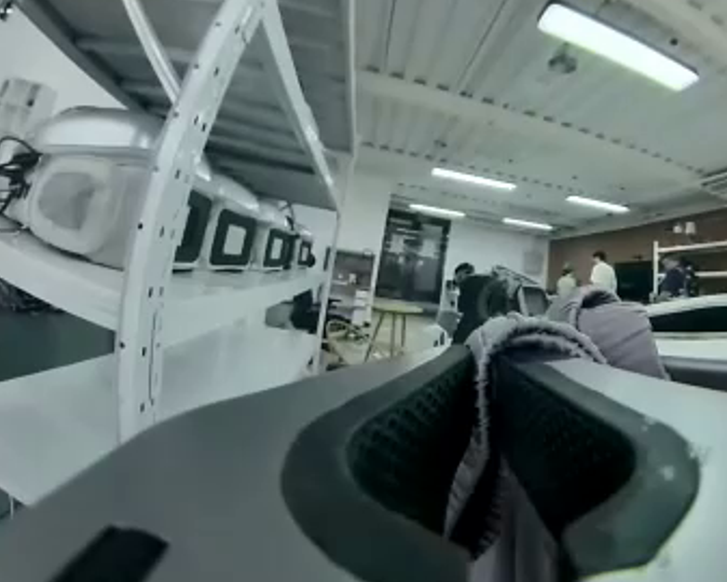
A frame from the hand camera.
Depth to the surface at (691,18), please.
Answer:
The surface at (691,18) lies at roughly 0.741m from the camera.
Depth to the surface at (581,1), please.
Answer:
The surface at (581,1) lies at roughly 1.109m from the camera.
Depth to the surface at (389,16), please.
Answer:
The surface at (389,16) lies at roughly 1.860m from the camera.
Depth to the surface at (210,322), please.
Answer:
The surface at (210,322) lies at roughly 0.509m from the camera.
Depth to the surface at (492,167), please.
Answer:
The surface at (492,167) lies at roughly 4.273m from the camera.
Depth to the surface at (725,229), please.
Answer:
The surface at (725,229) lies at roughly 2.668m from the camera.
